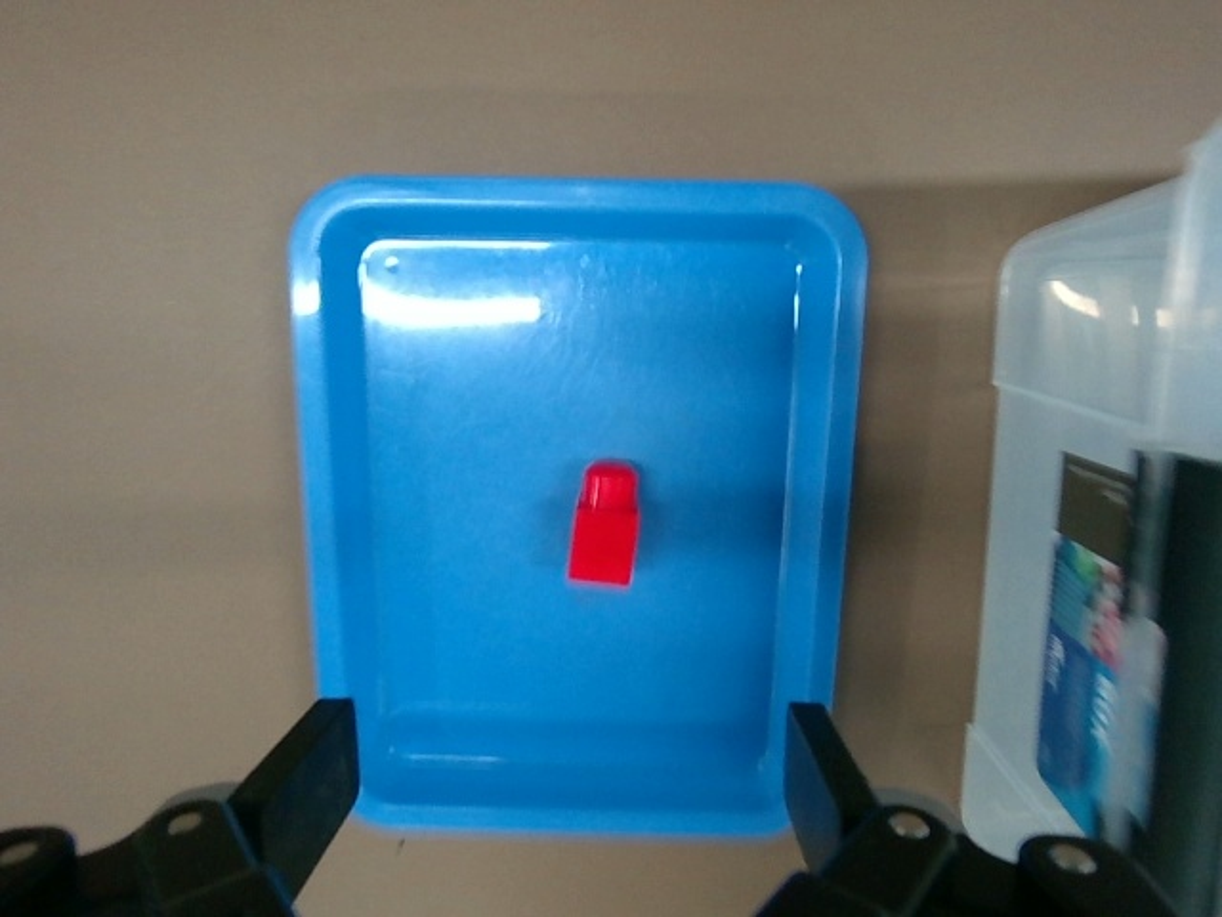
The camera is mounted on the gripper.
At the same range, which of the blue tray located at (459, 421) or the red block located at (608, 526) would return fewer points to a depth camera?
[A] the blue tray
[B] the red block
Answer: [B] the red block
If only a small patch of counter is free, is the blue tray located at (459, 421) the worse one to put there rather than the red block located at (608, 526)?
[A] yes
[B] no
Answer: [A] yes
